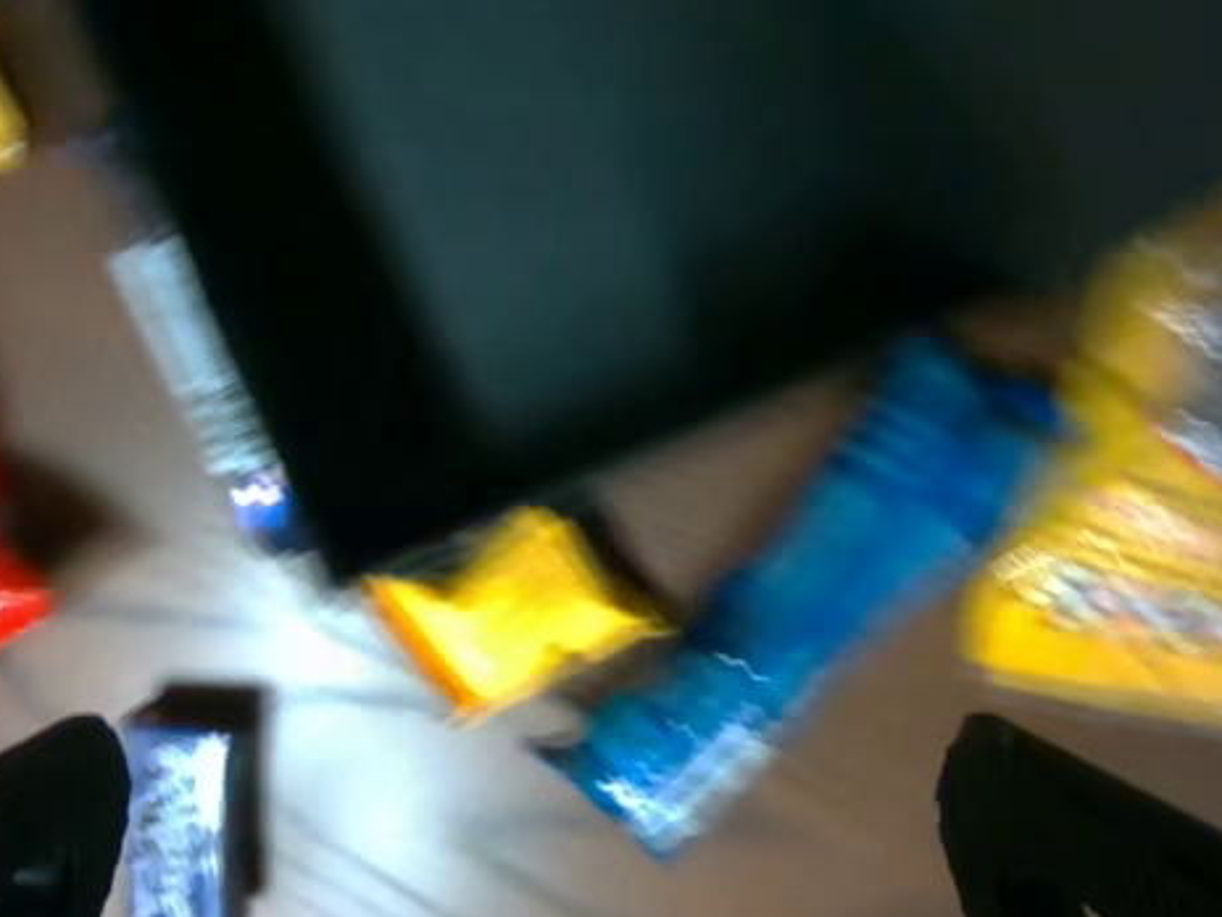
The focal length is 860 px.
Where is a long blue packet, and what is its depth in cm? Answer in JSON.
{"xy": [902, 509], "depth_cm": 23.5}
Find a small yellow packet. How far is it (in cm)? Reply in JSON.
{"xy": [525, 620], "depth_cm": 25.6}
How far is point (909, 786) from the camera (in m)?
0.282
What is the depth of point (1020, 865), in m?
0.078
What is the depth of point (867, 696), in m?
0.279
